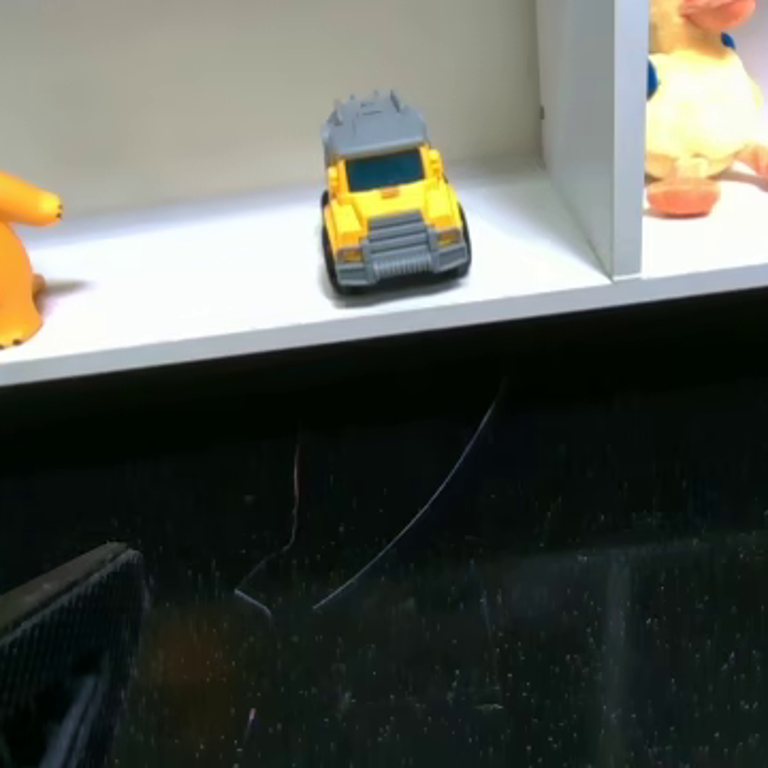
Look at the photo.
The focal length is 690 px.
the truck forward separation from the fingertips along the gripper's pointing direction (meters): 0.209
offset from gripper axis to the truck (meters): left by 0.028, then up by 0.003
